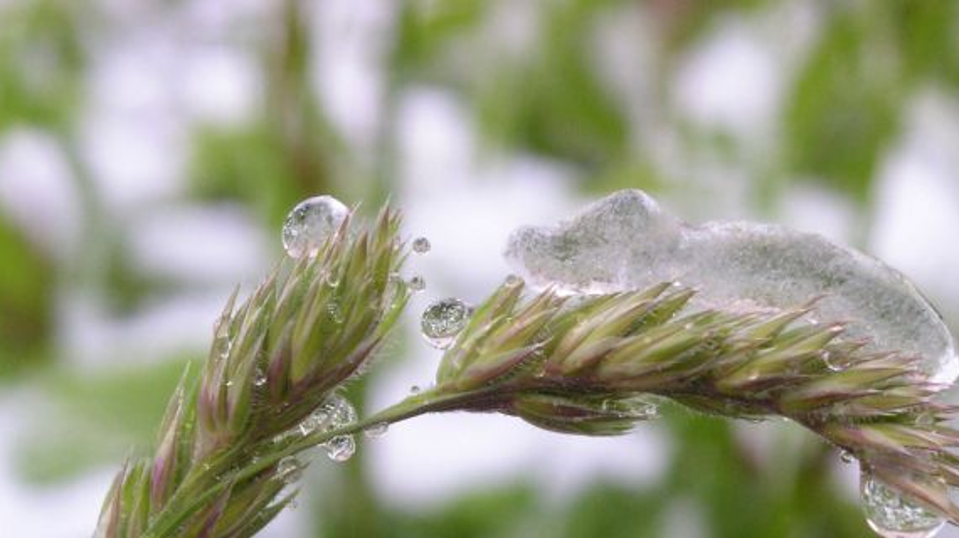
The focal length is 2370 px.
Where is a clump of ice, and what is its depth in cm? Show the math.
Position in the image: (736, 271)
Edge pixels: (520, 227), (951, 335)
Span in pixels = √((951 − 520)² + (335 − 227)²) = 444 px
Actual span ≈ 2.2 cm
Distance = focal length × actual span ÷ span in pixels = 2370 × 2.2 ÷ 444 = 11.7 cm
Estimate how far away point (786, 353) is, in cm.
11.1
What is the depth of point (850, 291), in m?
0.119
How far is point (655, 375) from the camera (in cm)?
10.9
